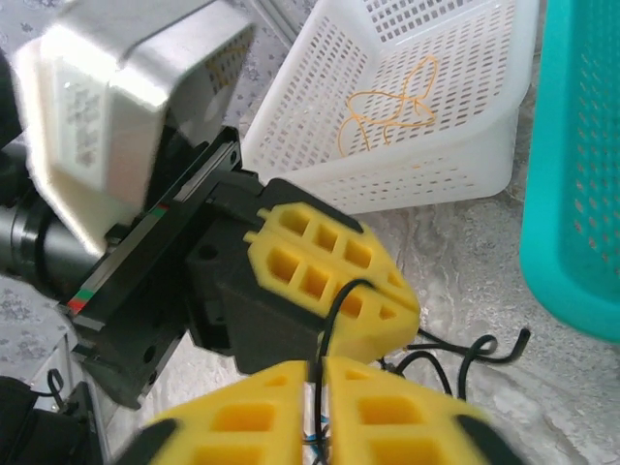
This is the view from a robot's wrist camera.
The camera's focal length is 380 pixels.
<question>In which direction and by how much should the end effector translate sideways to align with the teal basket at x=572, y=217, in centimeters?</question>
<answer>Something like 10.5 cm to the right.</answer>
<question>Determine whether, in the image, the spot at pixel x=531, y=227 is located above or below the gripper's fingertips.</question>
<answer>The spot at pixel x=531, y=227 appears above the gripper's fingertips in the image.</answer>
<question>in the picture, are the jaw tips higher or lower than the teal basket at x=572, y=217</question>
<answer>In the picture, the jaw tips appear lower than the teal basket at x=572, y=217.</answer>
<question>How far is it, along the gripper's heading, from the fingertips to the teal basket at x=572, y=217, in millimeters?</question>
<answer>About 70 mm along the axis.</answer>
